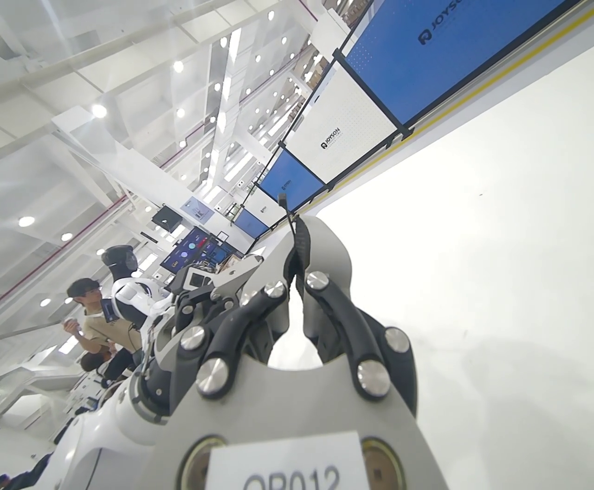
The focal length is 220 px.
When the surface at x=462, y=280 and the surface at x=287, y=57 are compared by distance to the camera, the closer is the surface at x=462, y=280.
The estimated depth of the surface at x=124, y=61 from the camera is 440 cm.
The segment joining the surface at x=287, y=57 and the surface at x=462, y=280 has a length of 919 cm.
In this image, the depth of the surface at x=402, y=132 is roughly 225 cm.
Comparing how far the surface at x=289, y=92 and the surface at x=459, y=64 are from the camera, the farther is the surface at x=289, y=92.
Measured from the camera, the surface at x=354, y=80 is 209 cm away.
